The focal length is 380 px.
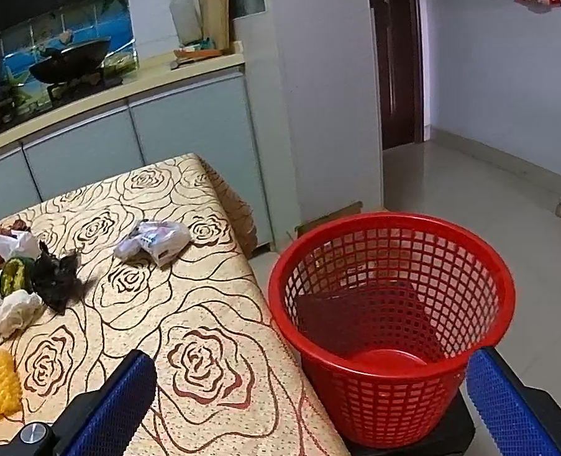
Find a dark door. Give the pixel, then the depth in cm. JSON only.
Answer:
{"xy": [389, 1], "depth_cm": 187.8}

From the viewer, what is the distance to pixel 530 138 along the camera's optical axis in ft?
5.528

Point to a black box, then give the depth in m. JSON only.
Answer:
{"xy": [415, 451], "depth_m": 0.344}

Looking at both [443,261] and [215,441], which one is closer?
[215,441]

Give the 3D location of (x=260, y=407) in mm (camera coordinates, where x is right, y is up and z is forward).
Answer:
(-13, -107, 212)

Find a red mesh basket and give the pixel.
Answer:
[392,318]

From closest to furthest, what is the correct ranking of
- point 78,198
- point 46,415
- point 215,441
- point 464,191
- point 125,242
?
point 215,441, point 46,415, point 125,242, point 78,198, point 464,191

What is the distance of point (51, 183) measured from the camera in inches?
40.60

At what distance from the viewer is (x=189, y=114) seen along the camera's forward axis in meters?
1.150

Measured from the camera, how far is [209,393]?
225 millimetres

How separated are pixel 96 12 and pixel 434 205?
1.732 meters

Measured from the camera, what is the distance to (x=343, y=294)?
0.411 meters

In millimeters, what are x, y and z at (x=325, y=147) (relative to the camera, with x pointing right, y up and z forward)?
(129, 237, 1103)

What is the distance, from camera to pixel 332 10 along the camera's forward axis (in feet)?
3.007

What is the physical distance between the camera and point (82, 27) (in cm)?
129.8

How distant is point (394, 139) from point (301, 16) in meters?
1.584

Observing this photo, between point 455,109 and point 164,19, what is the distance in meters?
1.725

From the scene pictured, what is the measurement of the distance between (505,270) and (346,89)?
2.876 feet

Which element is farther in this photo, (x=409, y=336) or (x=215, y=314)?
(x=409, y=336)

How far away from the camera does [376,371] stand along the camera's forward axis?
0.740 ft
